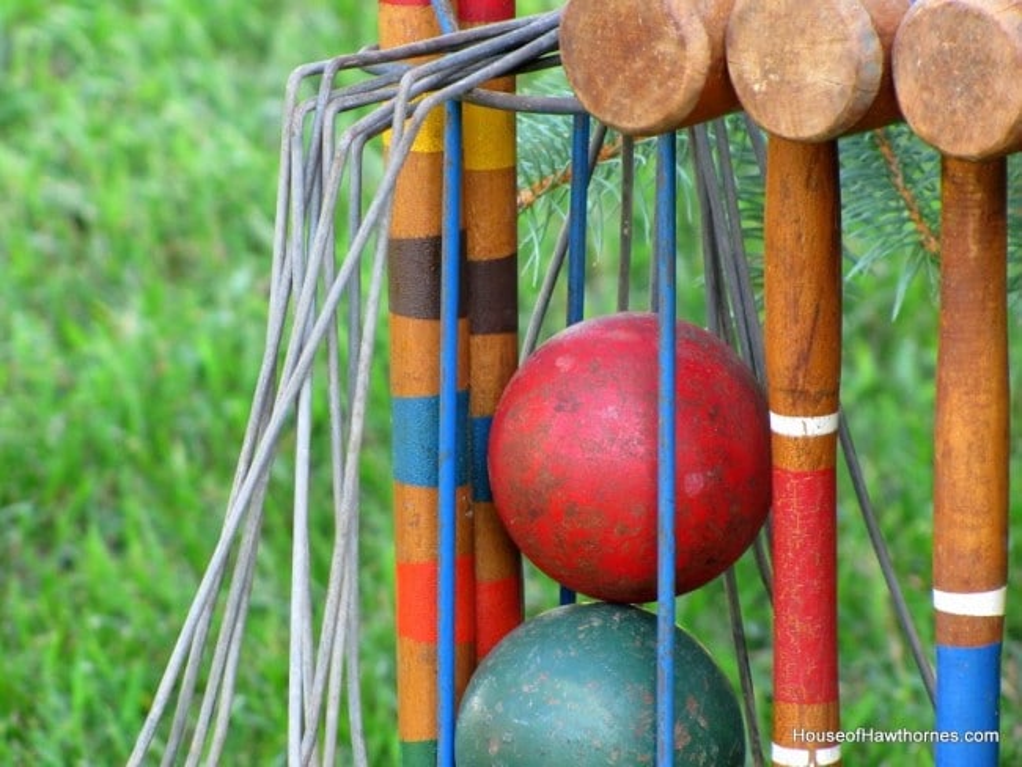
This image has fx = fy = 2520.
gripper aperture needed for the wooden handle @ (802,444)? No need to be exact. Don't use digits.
nineteen millimetres
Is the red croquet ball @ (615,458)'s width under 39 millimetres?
no
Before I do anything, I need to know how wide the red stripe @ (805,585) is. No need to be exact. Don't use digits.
eighteen millimetres
